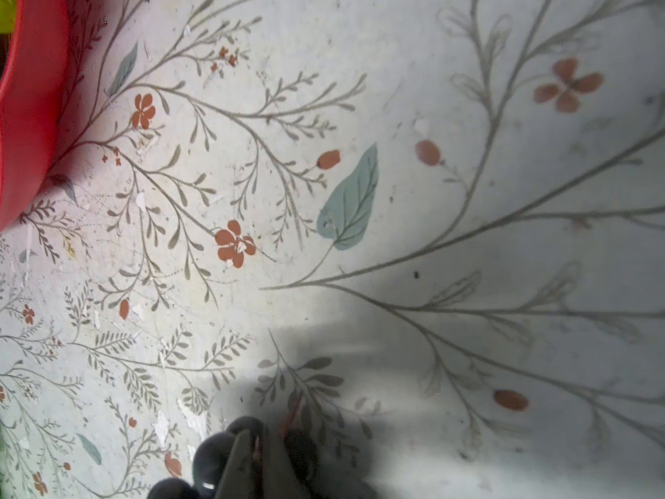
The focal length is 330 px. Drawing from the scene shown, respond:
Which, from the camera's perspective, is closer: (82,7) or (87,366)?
(82,7)

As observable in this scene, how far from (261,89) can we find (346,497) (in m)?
0.15

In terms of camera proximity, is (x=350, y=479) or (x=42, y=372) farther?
(x=42, y=372)

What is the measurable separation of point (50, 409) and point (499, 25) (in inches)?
11.64

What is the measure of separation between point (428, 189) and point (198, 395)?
0.418ft

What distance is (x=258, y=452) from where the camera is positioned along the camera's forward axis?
8.9 cm

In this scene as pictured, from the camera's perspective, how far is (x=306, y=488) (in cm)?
12.5

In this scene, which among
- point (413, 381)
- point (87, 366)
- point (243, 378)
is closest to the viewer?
point (413, 381)

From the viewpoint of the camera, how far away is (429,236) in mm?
111

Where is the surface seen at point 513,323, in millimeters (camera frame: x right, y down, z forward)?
(49, 20, 107)

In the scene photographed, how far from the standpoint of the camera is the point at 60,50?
0.13 meters

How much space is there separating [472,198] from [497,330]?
0.04 meters

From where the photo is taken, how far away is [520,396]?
0.11 meters

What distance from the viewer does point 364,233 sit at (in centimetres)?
11.7

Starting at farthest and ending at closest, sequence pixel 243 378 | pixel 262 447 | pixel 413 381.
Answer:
pixel 243 378 → pixel 413 381 → pixel 262 447

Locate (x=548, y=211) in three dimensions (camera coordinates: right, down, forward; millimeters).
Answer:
(55, -9, 102)

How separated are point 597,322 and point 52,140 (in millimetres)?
226

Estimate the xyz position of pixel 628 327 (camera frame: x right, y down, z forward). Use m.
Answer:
(0.071, 0.018, 0.100)

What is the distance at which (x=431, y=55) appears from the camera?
0.352 ft

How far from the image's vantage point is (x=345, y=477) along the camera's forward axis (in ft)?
0.41

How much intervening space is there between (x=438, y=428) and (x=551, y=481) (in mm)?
29

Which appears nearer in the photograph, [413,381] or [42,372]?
[413,381]

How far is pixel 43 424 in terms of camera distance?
194 mm
